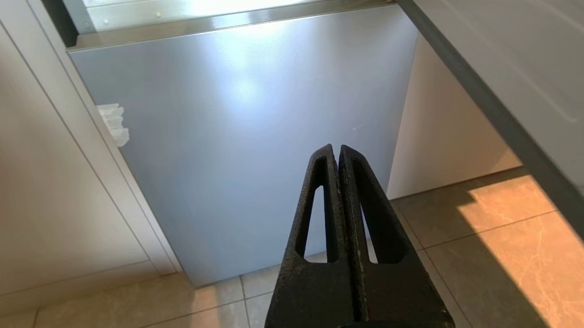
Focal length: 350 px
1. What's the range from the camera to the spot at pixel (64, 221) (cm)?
The spot at pixel (64, 221) sits 89.9 cm from the camera.
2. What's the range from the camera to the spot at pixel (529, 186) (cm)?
The spot at pixel (529, 186) sits 131.2 cm from the camera.
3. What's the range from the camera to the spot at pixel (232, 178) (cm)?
The spot at pixel (232, 178) sits 82.7 cm from the camera.
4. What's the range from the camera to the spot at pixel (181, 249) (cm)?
The spot at pixel (181, 249) sits 96.0 cm from the camera.
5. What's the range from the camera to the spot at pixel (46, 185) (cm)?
The spot at pixel (46, 185) sits 81.5 cm from the camera.
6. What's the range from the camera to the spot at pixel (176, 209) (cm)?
The spot at pixel (176, 209) sits 84.8 cm from the camera.
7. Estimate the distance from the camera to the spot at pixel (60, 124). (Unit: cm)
The estimated depth of the spot at pixel (60, 124) from the camera is 72.8 cm.
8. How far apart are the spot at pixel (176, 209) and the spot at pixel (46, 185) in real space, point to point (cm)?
The distance of the spot at pixel (176, 209) from the spot at pixel (46, 185) is about 28.7 cm.
